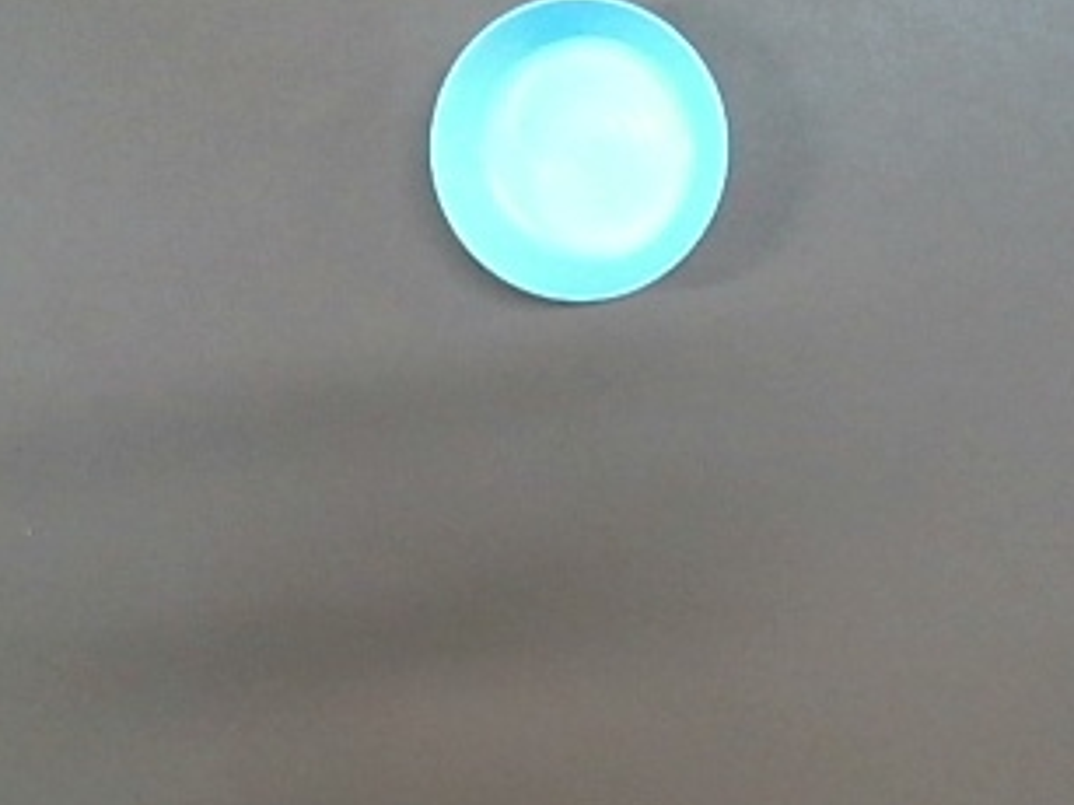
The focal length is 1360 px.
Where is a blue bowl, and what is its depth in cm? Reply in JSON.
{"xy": [578, 152], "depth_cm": 57.3}
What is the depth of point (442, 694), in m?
0.635
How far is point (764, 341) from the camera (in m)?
0.591
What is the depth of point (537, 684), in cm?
63.1
